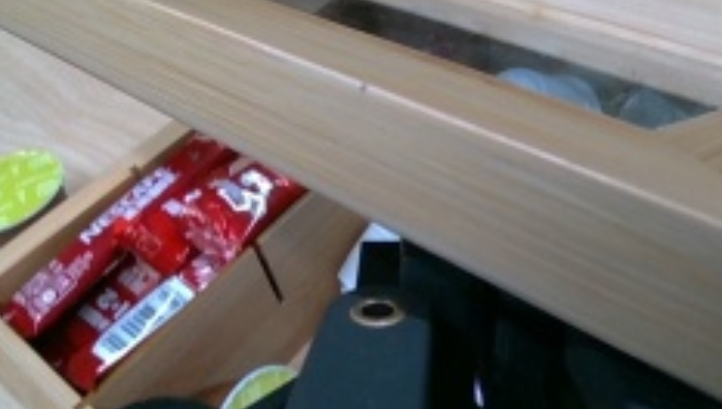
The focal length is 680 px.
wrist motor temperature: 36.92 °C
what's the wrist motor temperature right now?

36.92 °c

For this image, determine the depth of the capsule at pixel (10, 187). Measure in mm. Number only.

329

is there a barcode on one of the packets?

yes, there is

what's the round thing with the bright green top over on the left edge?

it looks like a coffee capsule with a shiny green lid.

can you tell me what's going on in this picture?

a close-up of a wooden organizer holding shiny red packets, with round green-topped items nearby and a dark gripper part at the bottom.

